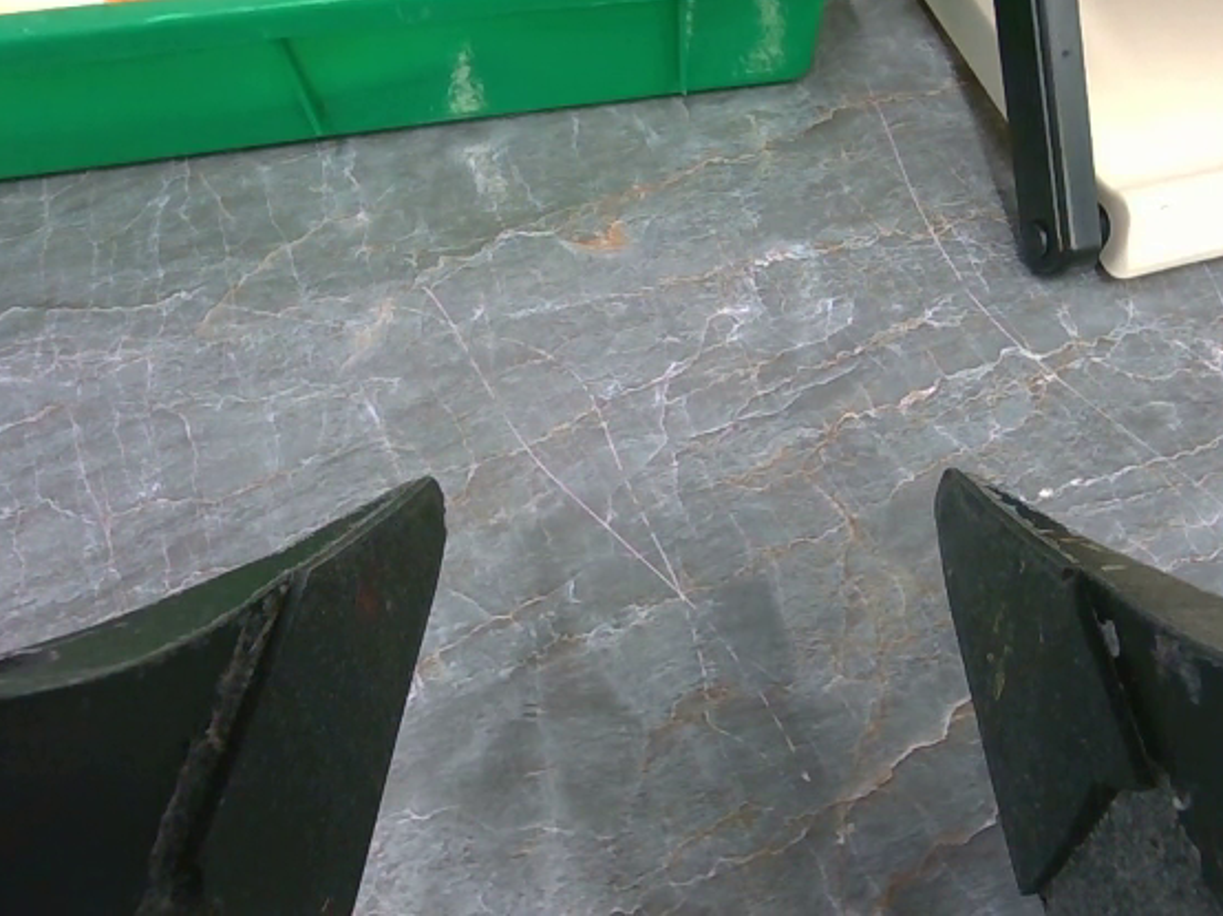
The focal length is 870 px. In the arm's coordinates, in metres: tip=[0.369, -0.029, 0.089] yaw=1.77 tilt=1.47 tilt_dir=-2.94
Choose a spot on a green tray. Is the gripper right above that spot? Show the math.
Green tray: pixel (277, 65)
Going straight down, the gripper lands at: (699, 638)
Error right in the picture ≈ -0.128 m
Error up in the picture ≈ 0.164 m
Picture right, in the arm's axes = (cos(yaw), sin(yaw)) = (cos(1.77), sin(1.77)) = (-0.198, 0.980)
Picture up, in the arm's axes = (-sin(yaw), cos(yaw)) = (-0.980, -0.198)
Move = error right × picture right + error up × picture up = -0.128 × (-0.198, 0.980) + 0.164 × (-0.980, -0.198) = (-0.135, -0.158) m
Target = tip + move = (0.369, -0.029) + (-0.135, -0.158) = (0.234, -0.187) m
Distance to move = √((-0.135)² + (-0.158)²) = 0.208 m
Lined up (within 0.02 m)? 0.208 ≥ 0.02, so no
